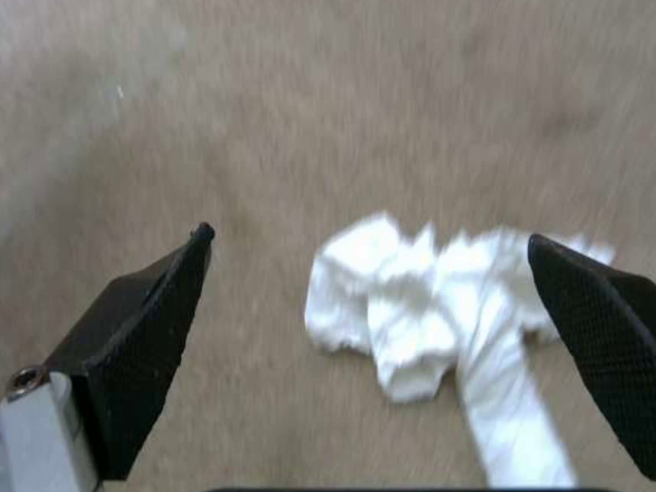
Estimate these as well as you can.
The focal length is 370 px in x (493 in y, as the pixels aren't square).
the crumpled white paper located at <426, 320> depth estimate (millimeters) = 209
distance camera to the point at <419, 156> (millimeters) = 256
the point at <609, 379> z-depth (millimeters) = 85
